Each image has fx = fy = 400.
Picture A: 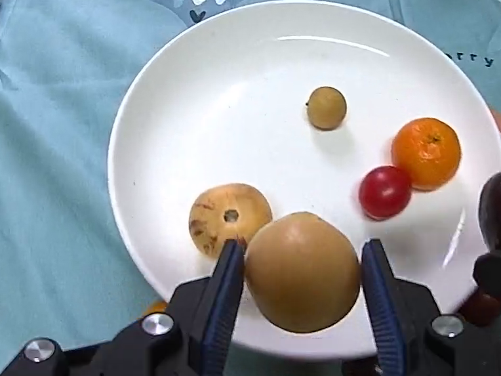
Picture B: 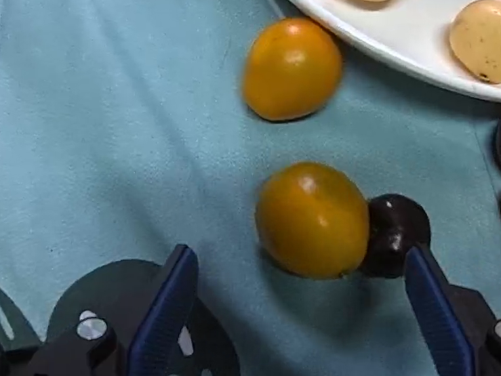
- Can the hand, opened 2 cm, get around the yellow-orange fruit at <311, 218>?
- nope
